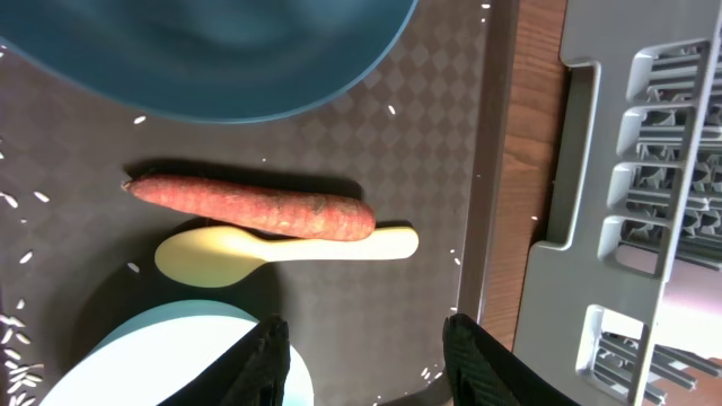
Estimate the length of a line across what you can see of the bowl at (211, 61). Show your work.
Physical span ≈ 12.7 cm
Edges: (34, 61), (378, 61)
Apparent span = 378 - 34 = 344 px
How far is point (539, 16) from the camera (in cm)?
28.4
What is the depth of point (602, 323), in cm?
28.1
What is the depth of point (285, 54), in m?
0.190
